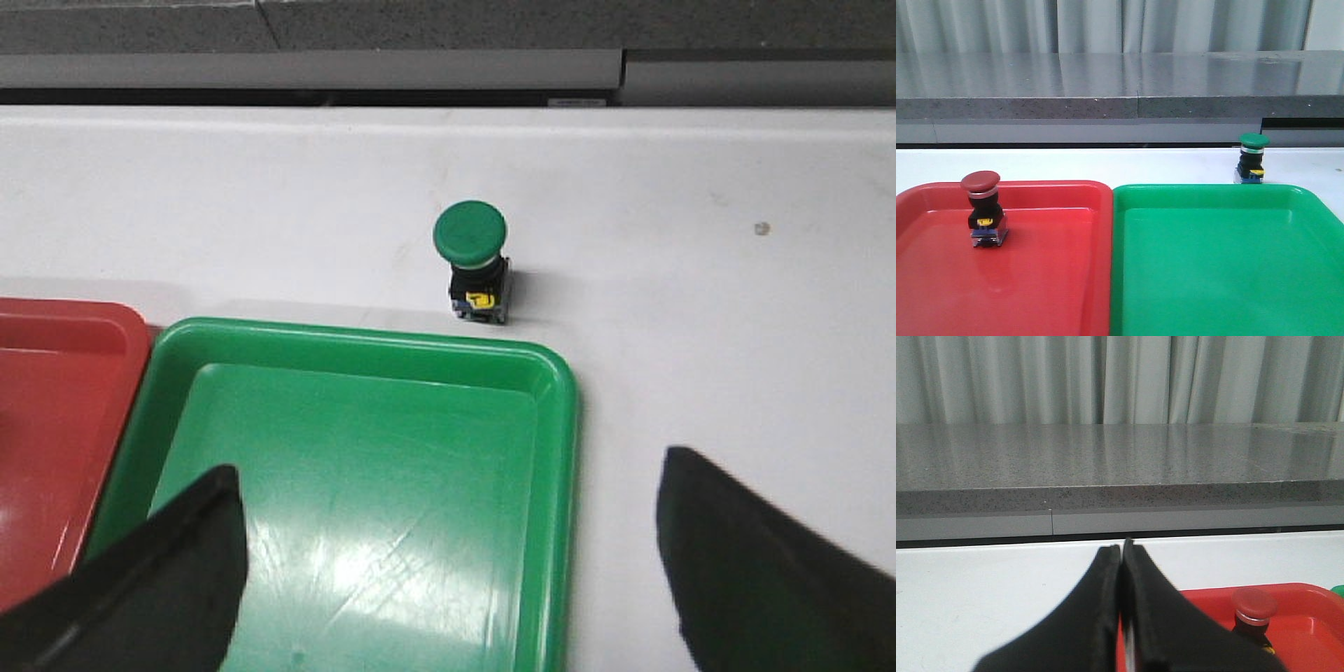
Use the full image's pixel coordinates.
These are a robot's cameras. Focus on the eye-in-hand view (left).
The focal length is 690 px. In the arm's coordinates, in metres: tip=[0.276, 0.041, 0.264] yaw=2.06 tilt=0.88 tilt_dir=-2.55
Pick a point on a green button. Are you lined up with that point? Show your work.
Green button: at (475, 260)
Where the gripper would land, going straight down: (531, 638)
Offset right in the picture: about -0.011 m
Offset up in the picture: about 0.167 m
Picture right, in the arm's axes = (cos(yaw), sin(yaw)) = (cos(2.06), sin(2.06)) = (-0.470, 0.883)
Picture up, in the arm's axes = (-sin(yaw), cos(yaw)) = (-0.883, -0.470)
Move = offset right * picture right + offset up * picture up = -0.011 * (-0.470, 0.883) + 0.167 * (-0.883, -0.470) = (-0.142, -0.088) m
Target = tip + move = (0.276, 0.041) + (-0.142, -0.088) = (0.134, -0.047) m
Length of the move = sqrt((-0.142)^2 + (-0.088)^2) = 0.167 m
Lined up (within 0.02 m)? 0.167 >= 0.02, so no
